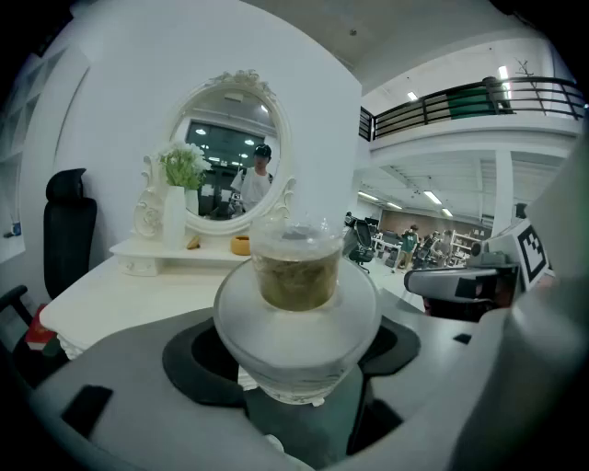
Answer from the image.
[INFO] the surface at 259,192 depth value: 57.3 cm.
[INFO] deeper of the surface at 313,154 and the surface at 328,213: The surface at 328,213.
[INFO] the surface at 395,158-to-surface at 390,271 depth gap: 148.3 cm.
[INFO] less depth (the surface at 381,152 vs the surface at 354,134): The surface at 354,134.
